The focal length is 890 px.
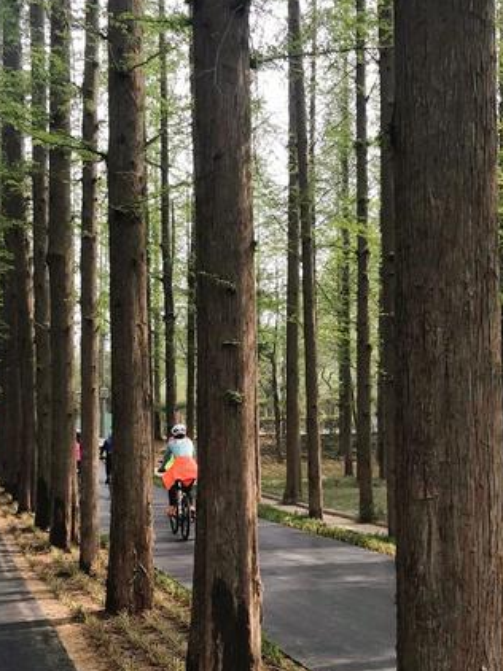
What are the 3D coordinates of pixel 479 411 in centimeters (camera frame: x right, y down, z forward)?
(81, 27, 320)

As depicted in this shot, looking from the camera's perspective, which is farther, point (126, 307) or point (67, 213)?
point (67, 213)

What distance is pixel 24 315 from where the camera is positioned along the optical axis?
62.3 ft

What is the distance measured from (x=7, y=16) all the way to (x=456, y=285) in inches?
361

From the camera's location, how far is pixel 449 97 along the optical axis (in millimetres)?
3318

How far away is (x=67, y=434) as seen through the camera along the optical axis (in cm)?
1310

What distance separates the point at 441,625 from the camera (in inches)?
123

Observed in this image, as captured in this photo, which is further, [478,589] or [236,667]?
[236,667]

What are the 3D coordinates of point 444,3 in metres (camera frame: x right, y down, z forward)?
(0.69, -1.18, 3.35)

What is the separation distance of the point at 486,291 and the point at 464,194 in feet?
1.17

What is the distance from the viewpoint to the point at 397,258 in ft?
11.1

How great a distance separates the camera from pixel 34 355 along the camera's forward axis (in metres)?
16.6

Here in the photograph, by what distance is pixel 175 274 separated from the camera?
27254 mm

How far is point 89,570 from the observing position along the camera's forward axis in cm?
1115

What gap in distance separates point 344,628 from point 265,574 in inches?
118

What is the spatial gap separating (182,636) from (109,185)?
4465mm

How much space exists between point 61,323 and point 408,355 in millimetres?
10556

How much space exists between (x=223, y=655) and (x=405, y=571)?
3115mm

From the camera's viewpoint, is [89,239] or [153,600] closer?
[153,600]

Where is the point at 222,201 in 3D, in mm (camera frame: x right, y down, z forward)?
(-212, -934, 6396)

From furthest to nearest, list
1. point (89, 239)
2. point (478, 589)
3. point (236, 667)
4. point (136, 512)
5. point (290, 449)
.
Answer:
point (290, 449) > point (89, 239) > point (136, 512) > point (236, 667) > point (478, 589)

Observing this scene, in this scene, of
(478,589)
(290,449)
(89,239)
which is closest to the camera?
(478,589)

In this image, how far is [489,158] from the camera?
11.0 ft
